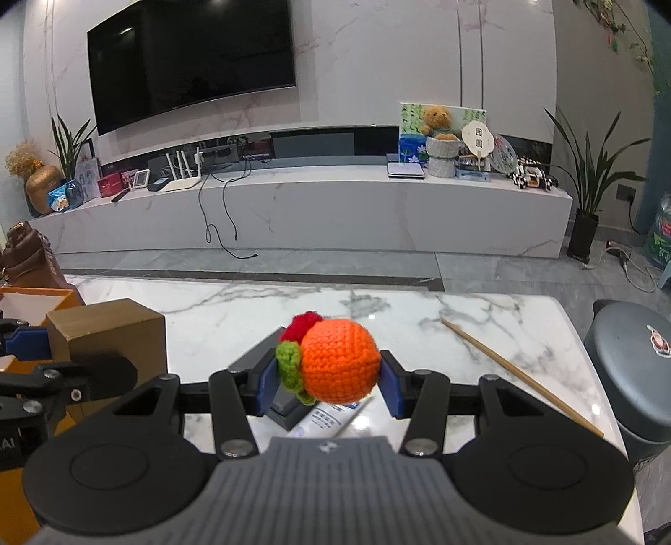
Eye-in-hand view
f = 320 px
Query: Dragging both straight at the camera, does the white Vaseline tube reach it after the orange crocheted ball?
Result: yes
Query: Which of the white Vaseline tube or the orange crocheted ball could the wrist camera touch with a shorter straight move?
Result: the orange crocheted ball
